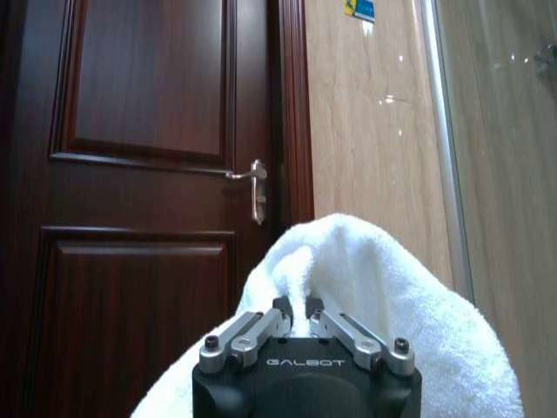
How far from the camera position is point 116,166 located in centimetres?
73.3

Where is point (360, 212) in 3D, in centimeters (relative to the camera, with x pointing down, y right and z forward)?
(-0.2, 23.7, 83.5)

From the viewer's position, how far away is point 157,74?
0.805 m

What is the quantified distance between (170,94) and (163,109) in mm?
40

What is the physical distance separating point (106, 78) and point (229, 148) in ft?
1.141

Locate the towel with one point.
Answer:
(382, 296)

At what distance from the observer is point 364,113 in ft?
2.953

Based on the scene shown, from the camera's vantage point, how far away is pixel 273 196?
84.0 centimetres

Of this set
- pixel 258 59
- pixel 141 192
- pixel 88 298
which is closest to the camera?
pixel 88 298

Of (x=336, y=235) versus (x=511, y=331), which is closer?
(x=336, y=235)

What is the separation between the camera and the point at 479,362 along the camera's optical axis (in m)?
0.162

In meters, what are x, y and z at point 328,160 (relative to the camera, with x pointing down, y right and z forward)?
(-0.114, 0.141, 0.827)

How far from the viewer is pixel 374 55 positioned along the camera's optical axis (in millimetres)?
959

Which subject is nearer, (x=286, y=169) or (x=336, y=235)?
(x=336, y=235)

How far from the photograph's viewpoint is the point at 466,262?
0.895m

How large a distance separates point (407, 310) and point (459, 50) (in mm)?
1217

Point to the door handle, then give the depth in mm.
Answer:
(254, 184), 838 mm

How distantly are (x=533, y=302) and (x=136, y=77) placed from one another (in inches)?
56.48

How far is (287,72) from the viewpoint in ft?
2.706
